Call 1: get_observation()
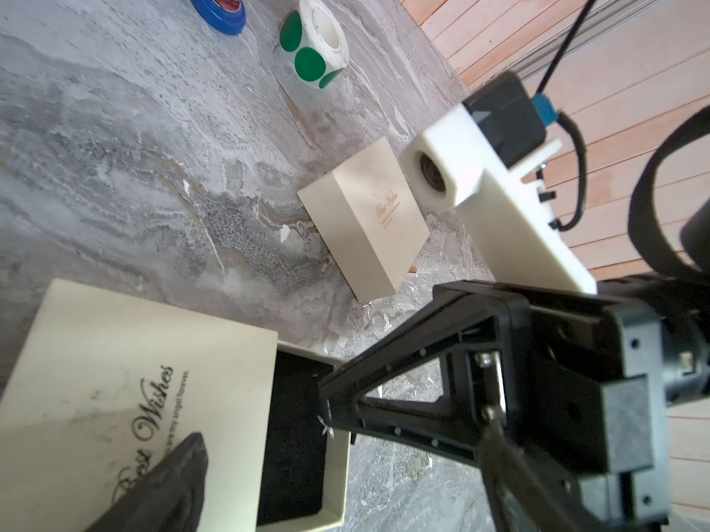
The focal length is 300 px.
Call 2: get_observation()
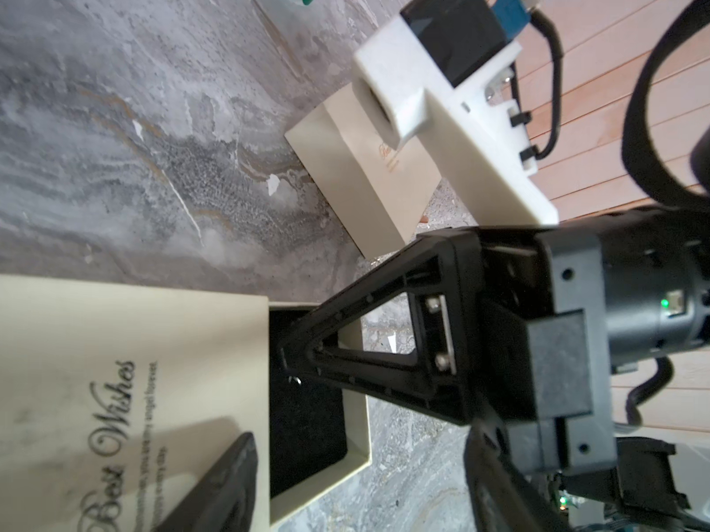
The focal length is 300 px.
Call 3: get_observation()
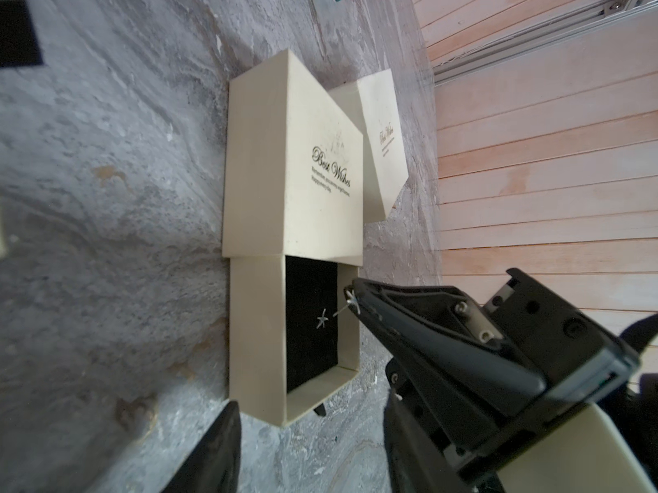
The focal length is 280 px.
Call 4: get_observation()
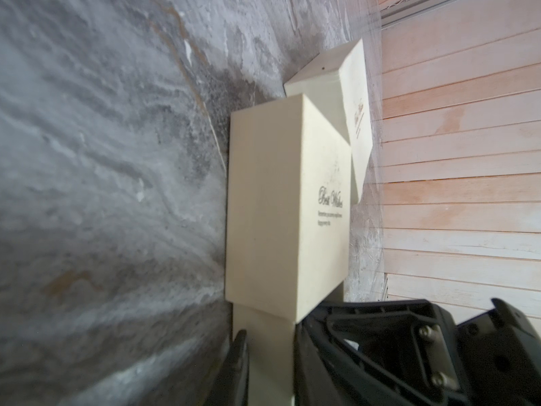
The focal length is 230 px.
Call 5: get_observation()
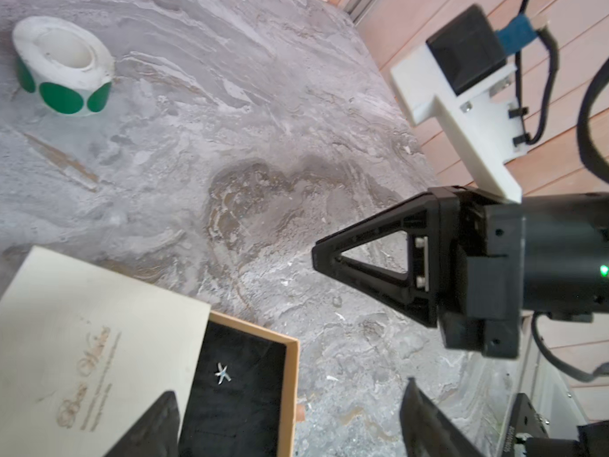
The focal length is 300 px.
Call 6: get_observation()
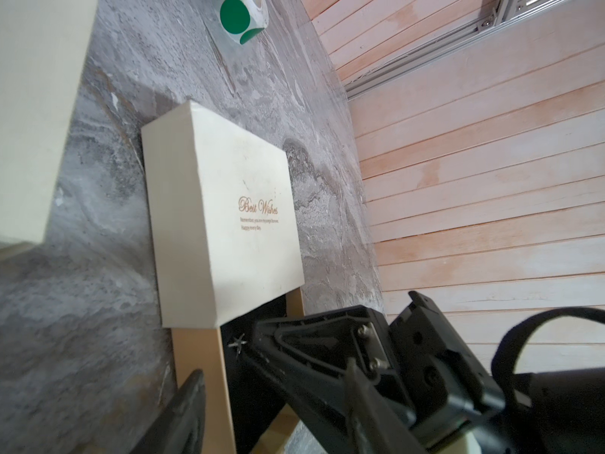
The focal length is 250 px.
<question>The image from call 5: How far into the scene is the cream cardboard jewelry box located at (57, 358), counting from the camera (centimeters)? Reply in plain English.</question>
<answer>The camera's distance to the cream cardboard jewelry box located at (57, 358) comes out to 12.3 centimeters.</answer>
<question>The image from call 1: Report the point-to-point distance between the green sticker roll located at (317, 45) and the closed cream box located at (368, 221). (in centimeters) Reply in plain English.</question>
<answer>From the green sticker roll located at (317, 45) to the closed cream box located at (368, 221) it is 13.1 centimeters.</answer>
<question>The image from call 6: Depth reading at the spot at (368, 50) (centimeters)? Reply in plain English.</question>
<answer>In camera coordinates, the spot at (368, 50) has a depth of 69.8 centimeters.</answer>
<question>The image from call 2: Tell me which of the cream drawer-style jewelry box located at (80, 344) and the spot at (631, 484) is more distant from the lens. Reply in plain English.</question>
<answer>In terms of distance to the camera, between the cream drawer-style jewelry box located at (80, 344) and the spot at (631, 484) the larger belongs to the spot at (631, 484).</answer>
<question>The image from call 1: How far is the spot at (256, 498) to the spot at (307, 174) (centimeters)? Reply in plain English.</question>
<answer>The actual distance between the spot at (256, 498) and the spot at (307, 174) is close to 18.6 centimeters.</answer>
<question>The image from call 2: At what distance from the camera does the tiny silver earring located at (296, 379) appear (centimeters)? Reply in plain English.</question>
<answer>From where the picture was taken, the tiny silver earring located at (296, 379) is about 13.1 centimeters away.</answer>
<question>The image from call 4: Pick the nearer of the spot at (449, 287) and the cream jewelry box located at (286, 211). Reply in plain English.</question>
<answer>In the depth comparison of the spot at (449, 287) and the cream jewelry box located at (286, 211), the closer one is the cream jewelry box located at (286, 211).</answer>
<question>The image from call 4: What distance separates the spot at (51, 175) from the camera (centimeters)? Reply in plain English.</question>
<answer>Along the camera's viewing axis, the spot at (51, 175) is 5.3 centimeters out.</answer>
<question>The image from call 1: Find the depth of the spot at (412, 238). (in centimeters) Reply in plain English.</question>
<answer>The distance from the camera to the spot at (412, 238) is 24.8 centimeters.</answer>
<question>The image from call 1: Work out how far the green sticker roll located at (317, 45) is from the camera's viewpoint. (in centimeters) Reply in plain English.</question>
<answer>The green sticker roll located at (317, 45) sits 22.2 centimeters from the camera.</answer>
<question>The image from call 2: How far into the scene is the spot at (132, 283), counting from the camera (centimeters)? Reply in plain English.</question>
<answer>The camera depth at the spot at (132, 283) is 11.4 centimeters.</answer>
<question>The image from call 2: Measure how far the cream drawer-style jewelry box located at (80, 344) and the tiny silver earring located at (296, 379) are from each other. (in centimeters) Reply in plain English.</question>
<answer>From the cream drawer-style jewelry box located at (80, 344) to the tiny silver earring located at (296, 379) it is 7.7 centimeters.</answer>
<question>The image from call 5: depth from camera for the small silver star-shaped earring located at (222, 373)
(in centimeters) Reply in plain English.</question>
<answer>The range from the camera to the small silver star-shaped earring located at (222, 373) is 19.1 centimeters.</answer>
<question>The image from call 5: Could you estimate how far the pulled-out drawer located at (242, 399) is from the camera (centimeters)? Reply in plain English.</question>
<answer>The pulled-out drawer located at (242, 399) has a depth from the camera of 19.2 centimeters.</answer>
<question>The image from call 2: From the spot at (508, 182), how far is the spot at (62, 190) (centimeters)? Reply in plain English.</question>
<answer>Taking depth into account, the spot at (508, 182) and the spot at (62, 190) are 15.0 centimeters apart.</answer>
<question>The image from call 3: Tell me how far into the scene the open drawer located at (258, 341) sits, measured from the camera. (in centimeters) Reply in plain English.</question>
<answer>The open drawer located at (258, 341) is at a depth of 10.9 centimeters.</answer>
